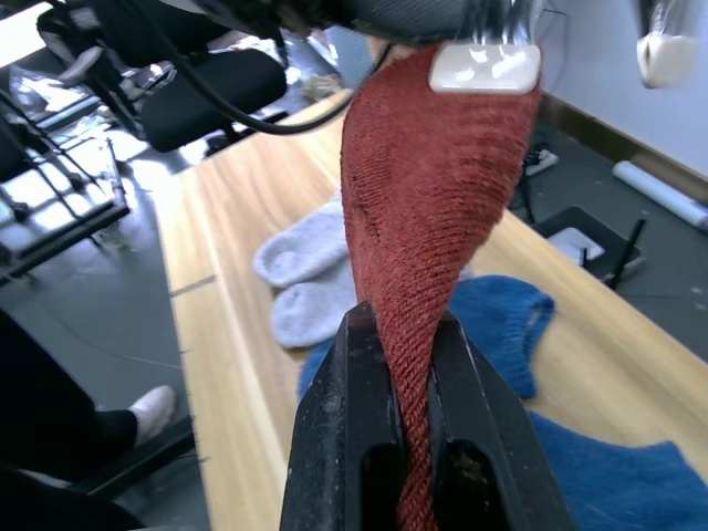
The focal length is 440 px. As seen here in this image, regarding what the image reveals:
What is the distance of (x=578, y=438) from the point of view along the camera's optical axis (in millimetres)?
227

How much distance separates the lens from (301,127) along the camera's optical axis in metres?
0.26

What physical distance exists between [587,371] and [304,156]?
38.1 centimetres

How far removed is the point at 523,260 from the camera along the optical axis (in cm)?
32.4

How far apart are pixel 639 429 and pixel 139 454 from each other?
3.262 feet

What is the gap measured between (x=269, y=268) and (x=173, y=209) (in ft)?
0.73

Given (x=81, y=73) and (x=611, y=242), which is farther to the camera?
(x=81, y=73)

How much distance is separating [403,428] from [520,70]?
6.5 centimetres

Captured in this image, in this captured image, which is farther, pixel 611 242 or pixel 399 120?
pixel 611 242

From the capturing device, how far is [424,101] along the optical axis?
85 millimetres

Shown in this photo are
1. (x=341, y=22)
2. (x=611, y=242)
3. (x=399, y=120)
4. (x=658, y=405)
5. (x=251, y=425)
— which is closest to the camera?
(x=399, y=120)

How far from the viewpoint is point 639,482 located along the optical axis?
8.18 inches

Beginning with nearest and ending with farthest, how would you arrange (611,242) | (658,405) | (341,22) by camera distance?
(341,22)
(658,405)
(611,242)

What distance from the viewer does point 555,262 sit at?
316 millimetres

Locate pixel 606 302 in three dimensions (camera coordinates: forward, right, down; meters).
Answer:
(0.285, 0.164, 0.026)

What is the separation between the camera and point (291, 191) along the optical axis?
1.566ft

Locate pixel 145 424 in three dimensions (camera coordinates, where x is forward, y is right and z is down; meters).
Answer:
(1.017, -0.507, 0.384)

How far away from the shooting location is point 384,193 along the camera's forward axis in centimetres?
8.2

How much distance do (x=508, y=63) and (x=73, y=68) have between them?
1580mm

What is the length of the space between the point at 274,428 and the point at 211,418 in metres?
0.05

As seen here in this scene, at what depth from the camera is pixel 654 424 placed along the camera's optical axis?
23.8 cm

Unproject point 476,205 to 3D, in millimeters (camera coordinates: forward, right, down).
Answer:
(70, 19, -9)

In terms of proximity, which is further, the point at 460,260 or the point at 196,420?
the point at 196,420
